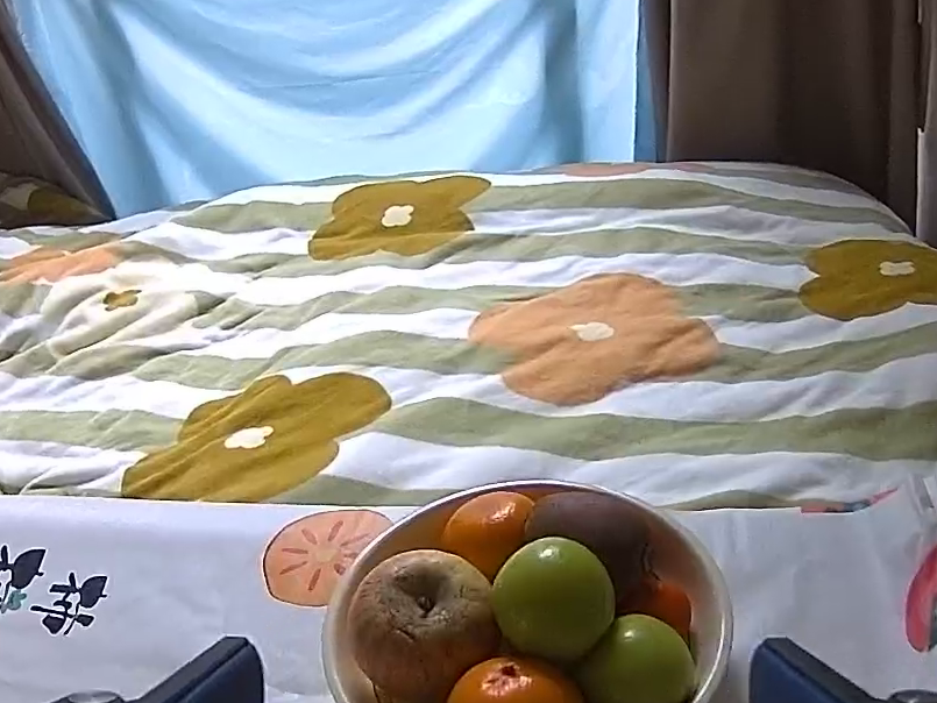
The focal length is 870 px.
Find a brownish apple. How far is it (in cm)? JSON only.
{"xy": [420, 619], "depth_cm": 38.5}
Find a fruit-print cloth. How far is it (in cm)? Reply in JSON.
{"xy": [162, 580], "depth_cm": 51.2}
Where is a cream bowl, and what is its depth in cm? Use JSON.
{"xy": [702, 583], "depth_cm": 43.2}
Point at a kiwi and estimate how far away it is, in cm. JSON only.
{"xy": [591, 525], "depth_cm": 43.0}
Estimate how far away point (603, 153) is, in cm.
170.5
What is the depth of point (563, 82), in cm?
162.4
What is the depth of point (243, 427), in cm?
94.6
